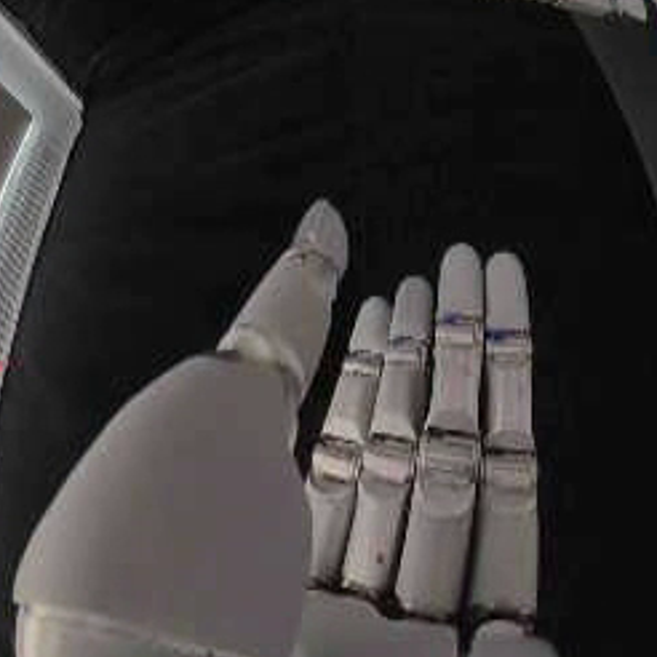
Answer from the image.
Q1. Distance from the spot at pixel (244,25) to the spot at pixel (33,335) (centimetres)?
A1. 122.6

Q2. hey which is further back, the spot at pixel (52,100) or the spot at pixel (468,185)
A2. spot at pixel (52,100)

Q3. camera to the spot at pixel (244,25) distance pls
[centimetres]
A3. 121.9

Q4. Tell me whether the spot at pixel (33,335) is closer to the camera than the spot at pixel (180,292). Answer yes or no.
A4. No

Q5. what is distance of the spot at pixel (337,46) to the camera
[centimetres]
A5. 96.1

